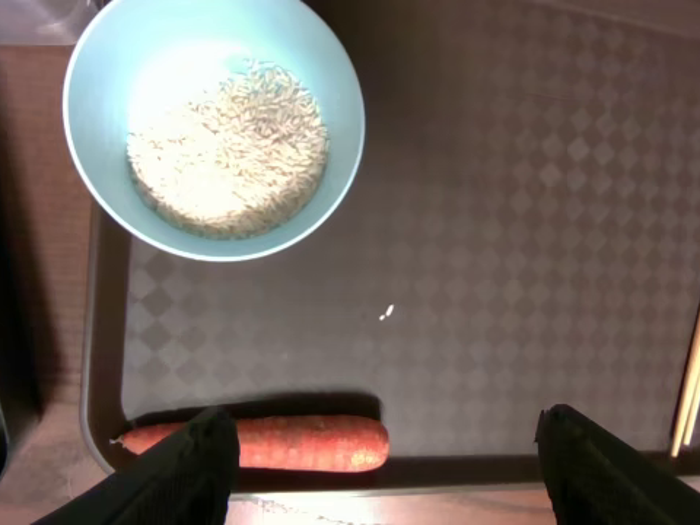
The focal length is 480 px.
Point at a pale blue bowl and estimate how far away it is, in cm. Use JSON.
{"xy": [158, 44], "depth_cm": 21.4}
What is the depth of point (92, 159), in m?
0.193
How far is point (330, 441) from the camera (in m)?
0.236
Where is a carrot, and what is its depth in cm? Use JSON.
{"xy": [327, 444], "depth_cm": 23.5}
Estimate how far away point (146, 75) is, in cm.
22.0
